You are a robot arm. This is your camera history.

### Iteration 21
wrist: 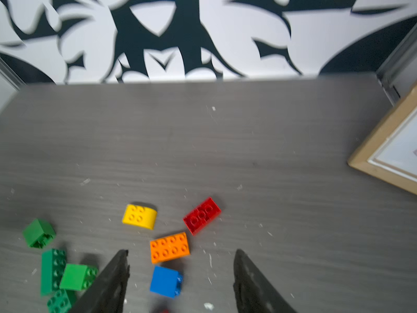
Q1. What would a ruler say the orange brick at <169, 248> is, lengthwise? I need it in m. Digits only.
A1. 0.062


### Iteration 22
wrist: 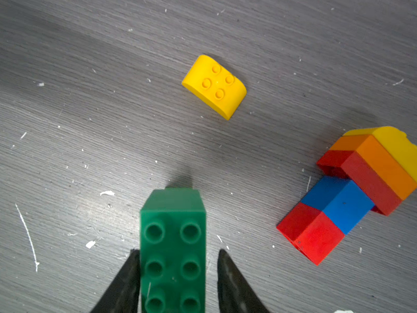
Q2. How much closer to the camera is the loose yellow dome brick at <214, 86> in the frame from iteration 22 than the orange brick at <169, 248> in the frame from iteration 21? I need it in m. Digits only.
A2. 0.113

